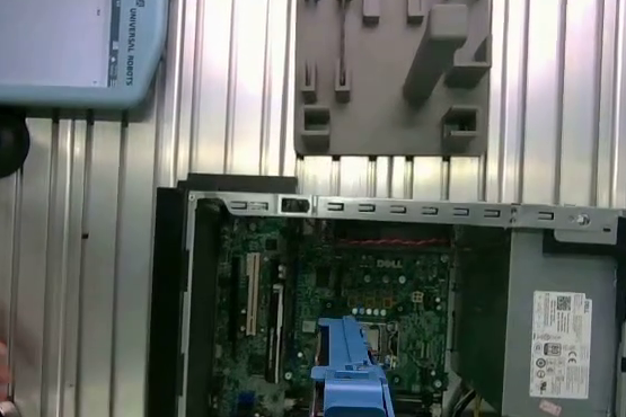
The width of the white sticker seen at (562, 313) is 1.7 inches.
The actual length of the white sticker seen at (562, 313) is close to 3.1 inches.
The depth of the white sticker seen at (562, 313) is 12.9 inches.
